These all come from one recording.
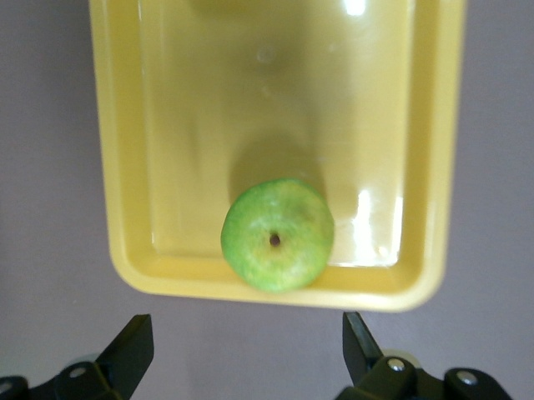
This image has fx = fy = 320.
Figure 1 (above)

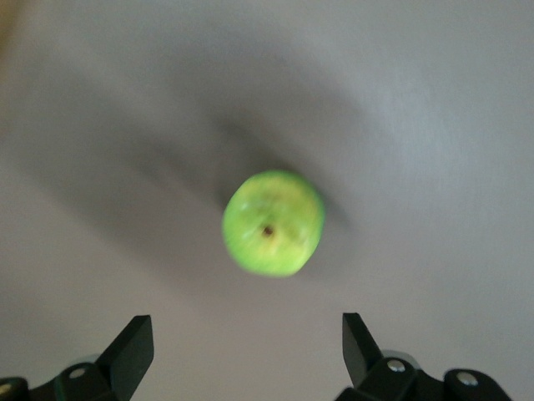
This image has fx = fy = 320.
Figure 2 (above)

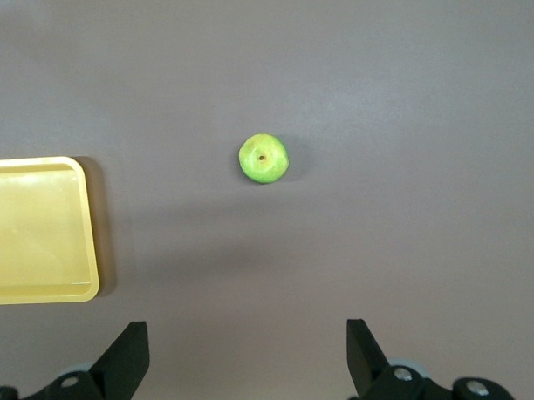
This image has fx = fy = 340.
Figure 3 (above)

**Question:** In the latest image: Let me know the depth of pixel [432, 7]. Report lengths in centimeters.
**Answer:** ~52.8 cm

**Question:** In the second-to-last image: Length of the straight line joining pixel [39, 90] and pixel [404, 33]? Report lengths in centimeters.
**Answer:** ~32.4 cm

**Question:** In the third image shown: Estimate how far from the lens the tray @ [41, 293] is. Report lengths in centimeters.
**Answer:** ~60.9 cm

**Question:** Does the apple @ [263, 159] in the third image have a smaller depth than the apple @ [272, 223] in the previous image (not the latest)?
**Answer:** Nope

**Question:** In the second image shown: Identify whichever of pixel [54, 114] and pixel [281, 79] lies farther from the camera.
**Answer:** Pixel [54, 114]

